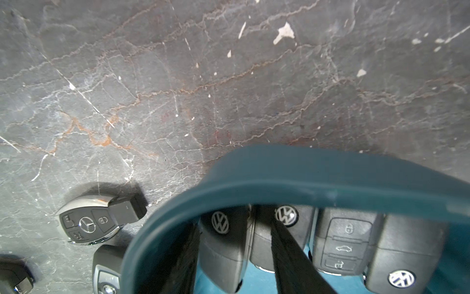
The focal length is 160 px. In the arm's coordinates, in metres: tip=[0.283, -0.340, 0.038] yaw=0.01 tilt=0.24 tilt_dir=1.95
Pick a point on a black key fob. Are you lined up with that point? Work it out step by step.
Black key fob: pixel (220, 241)
Where the gripper would land: (234, 233)
Error right in the picture ~ -0.008 m
Error up in the picture ~ -0.003 m
Picture right, in the arm's axes = (cos(yaw), sin(yaw)) = (cos(0.01), sin(0.01)) = (1.000, 0.010)
Picture up, in the arm's axes = (-sin(yaw), cos(yaw)) = (-0.010, 1.000)
Move = error right * picture right + error up * picture up = -0.008 * (1.000, 0.010) + (-0.003) * (-0.010, 1.000) = (-0.008, -0.003) m
New position = tip + move = (0.283, -0.340) + (-0.008, -0.003) = (0.275, -0.343) m
Length of the move = sqrt((-0.008)**2 + (-0.003)**2) = 0.009 m
Lined up (within 0.02 m)? 0.009 < 0.02, so yes
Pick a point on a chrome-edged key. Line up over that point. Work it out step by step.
Chrome-edged key: pixel (87, 226)
Where the gripper would land: (234, 233)
Error right in the picture ~ -0.109 m
Error up in the picture ~ -0.013 m, ignoring height (the point only appears above the landing spot because of the viewpoint)
Picture right, in the arm's axes = (cos(yaw), sin(yaw)) = (cos(0.01), sin(0.01)) = (1.000, 0.010)
Picture up, in the arm's axes = (-sin(yaw), cos(yaw)) = (-0.010, 1.000)
Move = error right * picture right + error up * picture up = -0.109 * (1.000, 0.010) + (-0.013) * (-0.010, 1.000) = (-0.109, -0.014) m
New position = tip + move = (0.283, -0.340) + (-0.109, -0.014) = (0.174, -0.354) m
Length of the move = sqrt((-0.109)**2 + (-0.014)**2) = 0.110 m
Already lined up (within 0.02 m)? 0.110 >= 0.02, so no
